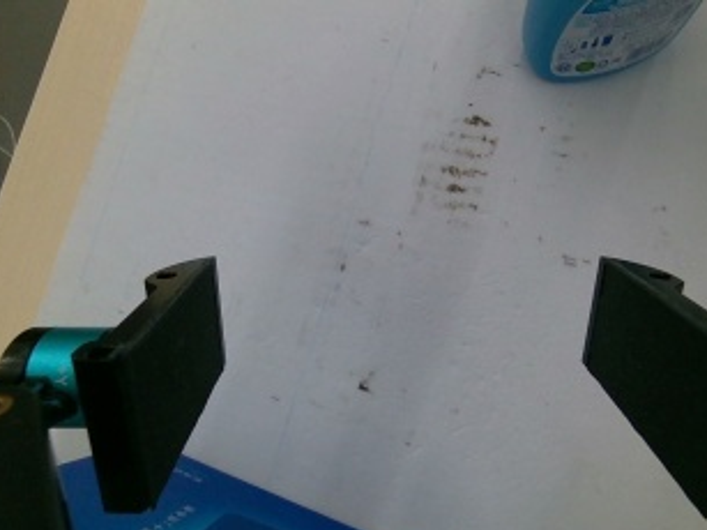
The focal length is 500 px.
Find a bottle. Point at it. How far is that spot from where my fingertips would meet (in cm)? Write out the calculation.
Where the fingertips would meet: at (404, 309), depth ≈ 11.4 cm
Bottle: at (590, 38), depth ≈ 25.9 cm
Ahead = object depth - fingertip depth = 25.9 - 11.4 = 14.5 cm
Right of the fingertips ≈ 11.0 cm
Down from the fingertips ≈ -13.2 cm
Straight-line distance = sqrt(ahead^2 + right^2 + down^2) = sqrt(14.5^2 + 11.0^2 + (-13.2)^2) = 22.5 cm
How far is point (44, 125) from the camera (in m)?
0.40
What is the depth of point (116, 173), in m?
0.36
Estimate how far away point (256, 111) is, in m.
0.34
